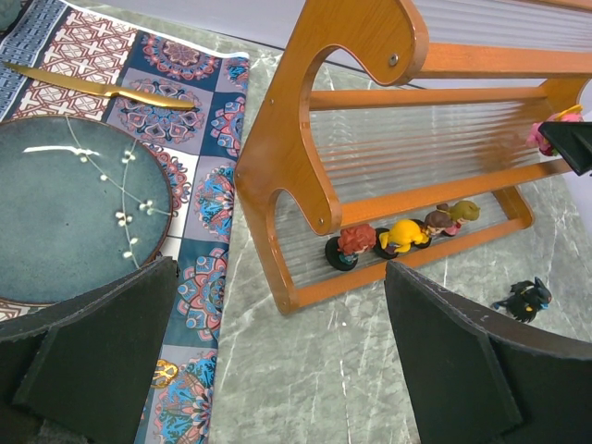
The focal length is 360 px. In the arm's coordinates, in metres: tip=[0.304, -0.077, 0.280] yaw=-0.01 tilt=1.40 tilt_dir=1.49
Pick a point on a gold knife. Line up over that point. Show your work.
Gold knife: at (62, 80)
Going straight down, the gripper lands at: (191, 358)
Offset right in the image ~ -0.203 m
Offset up in the image ~ 0.304 m
Image right, in the arm's axes = (cos(yaw), sin(yaw)) = (cos(-0.01), sin(-0.01)) = (1.000, -0.010)
Image up, in the arm's axes = (-sin(yaw), cos(yaw)) = (0.010, 1.000)
Move = offset right * image right + offset up * image up = -0.203 * (1.000, -0.010) + 0.304 * (0.010, 1.000) = (-0.200, 0.306) m
New position = tip + move = (0.304, -0.077) + (-0.200, 0.306) = (0.104, 0.229) m
Distance to move = sqrt((-0.200)**2 + 0.306**2) = 0.366 m
Lined up before moving (within 0.02 m)? 0.366 >= 0.02, so no
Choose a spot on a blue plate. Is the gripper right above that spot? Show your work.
Blue plate: at (87, 196)
Going straight down, the gripper lands at: (191, 358)
Offset right in the image ~ -0.135 m
Offset up in the image ~ 0.154 m
Image right, in the arm's axes = (cos(yaw), sin(yaw)) = (cos(-0.01), sin(-0.01)) = (1.000, -0.010)
Image up, in the arm's axes = (-sin(yaw), cos(yaw)) = (0.010, 1.000)
Move = offset right * image right + offset up * image up = -0.135 * (1.000, -0.010) + 0.154 * (0.010, 1.000) = (-0.133, 0.155) m
New position = tip + move = (0.304, -0.077) + (-0.133, 0.155) = (0.171, 0.078) m
Distance to move = sqrt((-0.133)**2 + 0.155**2) = 0.204 m
Lined up (within 0.02 m)? 0.204 >= 0.02, so no
